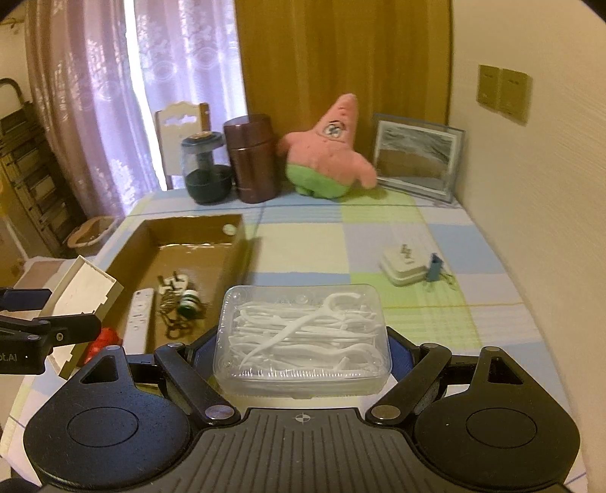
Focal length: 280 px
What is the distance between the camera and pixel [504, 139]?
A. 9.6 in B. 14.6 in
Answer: B
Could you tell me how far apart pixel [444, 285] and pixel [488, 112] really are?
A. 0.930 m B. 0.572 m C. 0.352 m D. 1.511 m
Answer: C
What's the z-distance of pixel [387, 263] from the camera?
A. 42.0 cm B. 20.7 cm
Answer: A
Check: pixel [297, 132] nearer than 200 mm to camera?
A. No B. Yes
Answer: A
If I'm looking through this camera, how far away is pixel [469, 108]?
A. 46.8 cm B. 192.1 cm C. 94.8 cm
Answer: A
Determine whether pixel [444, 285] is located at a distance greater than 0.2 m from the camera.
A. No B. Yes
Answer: B
